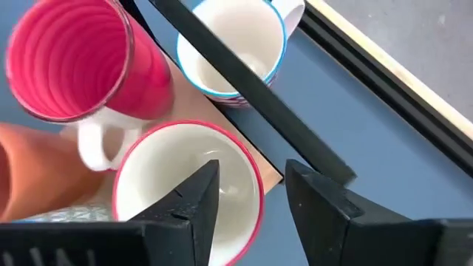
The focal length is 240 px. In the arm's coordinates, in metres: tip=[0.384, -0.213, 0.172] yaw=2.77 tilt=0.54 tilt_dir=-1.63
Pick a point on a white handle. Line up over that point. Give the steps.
White handle: pixel (91, 131)
Spot straight below the gripper: (270, 170)
Offset right in the picture ≈ -0.115 m
Offset up in the picture ≈ 0.025 m
Picture right, in the arm's axes = (cos(yaw), sin(yaw)) = (cos(2.77), sin(2.77)) = (-0.932, 0.363)
Picture up, in the arm's axes = (-sin(yaw), cos(yaw)) = (-0.363, -0.932)
Move = offset right * picture right + offset up * picture up = -0.115 * (-0.932, 0.363) + 0.025 * (-0.363, -0.932) = (0.098, -0.065) m
New position = tip + move = (0.384, -0.213) + (0.098, -0.065) = (0.482, -0.278) m
Distance to move = sqrt(0.098^2 + (-0.065)^2) = 0.118 m
Lined up before the move (within 0.02 m)? 0.118 >= 0.02, so no
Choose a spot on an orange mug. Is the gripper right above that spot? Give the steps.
Orange mug: pixel (48, 182)
Spot straight below the gripper: (270, 170)
Offset right in the picture ≈ -0.164 m
Offset up in the picture ≈ -0.010 m
Picture right, in the arm's axes = (cos(yaw), sin(yaw)) = (cos(2.77), sin(2.77)) = (-0.932, 0.363)
Picture up, in the arm's axes = (-sin(yaw), cos(yaw)) = (-0.363, -0.932)
Move = offset right * picture right + offset up * picture up = -0.164 * (-0.932, 0.363) + (-0.010) * (-0.363, -0.932) = (0.156, -0.050) m
New position = tip + move = (0.384, -0.213) + (0.156, -0.050) = (0.540, -0.263) m
Distance to move = sqrt(0.156^2 + (-0.050)^2) = 0.164 m
Lined up (within 0.02 m)? 0.164 >= 0.02, so no
